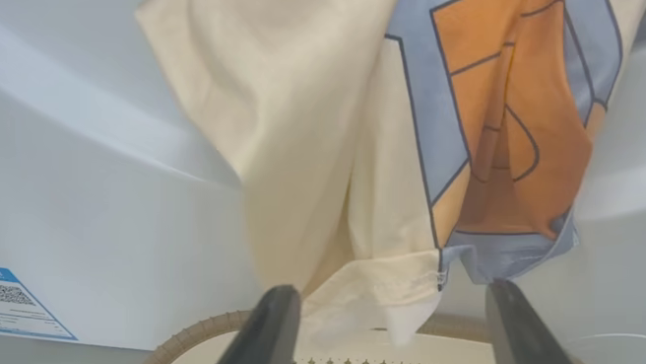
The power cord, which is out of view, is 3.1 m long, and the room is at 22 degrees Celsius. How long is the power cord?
The power cord is 3.1 m long.
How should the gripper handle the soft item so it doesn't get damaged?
Pinch a fold gently and avoid tugging.
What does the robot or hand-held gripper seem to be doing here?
It seems to be moving a piece of fabric between a white surface and a basket.
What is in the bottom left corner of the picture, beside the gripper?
It is a blue and white sticker with a QR code on it.
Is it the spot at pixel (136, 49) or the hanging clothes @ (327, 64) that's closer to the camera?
The hanging clothes @ (327, 64).
